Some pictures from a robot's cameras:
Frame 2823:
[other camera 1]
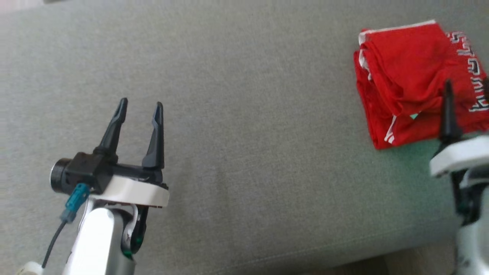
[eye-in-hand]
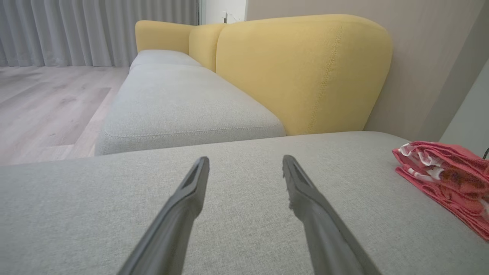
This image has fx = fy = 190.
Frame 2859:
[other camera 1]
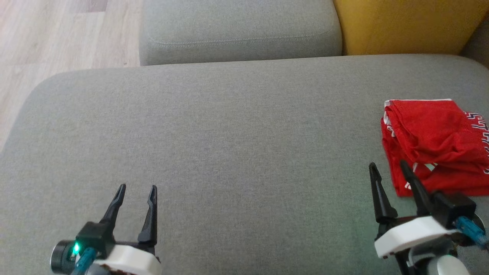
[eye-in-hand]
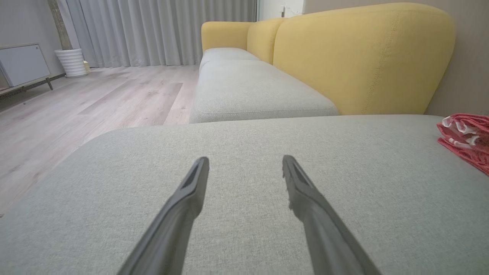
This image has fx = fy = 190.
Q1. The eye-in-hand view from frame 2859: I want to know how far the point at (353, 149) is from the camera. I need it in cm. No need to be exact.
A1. 35 cm

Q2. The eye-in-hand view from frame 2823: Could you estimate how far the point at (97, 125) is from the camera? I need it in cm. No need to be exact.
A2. 117 cm

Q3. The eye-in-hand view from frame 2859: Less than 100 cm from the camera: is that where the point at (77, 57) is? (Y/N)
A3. N

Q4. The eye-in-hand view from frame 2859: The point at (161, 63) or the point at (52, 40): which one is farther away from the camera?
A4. the point at (161, 63)

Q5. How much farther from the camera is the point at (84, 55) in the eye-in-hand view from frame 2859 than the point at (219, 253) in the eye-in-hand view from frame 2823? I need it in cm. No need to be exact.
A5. 296 cm

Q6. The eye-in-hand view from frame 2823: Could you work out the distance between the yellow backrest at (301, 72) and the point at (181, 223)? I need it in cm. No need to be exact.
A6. 64 cm

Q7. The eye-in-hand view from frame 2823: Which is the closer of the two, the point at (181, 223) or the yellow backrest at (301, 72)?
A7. the point at (181, 223)

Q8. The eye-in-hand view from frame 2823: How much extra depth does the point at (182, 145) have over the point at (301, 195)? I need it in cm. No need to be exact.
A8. 41 cm

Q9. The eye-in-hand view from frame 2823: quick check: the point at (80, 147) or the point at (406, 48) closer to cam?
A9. the point at (406, 48)

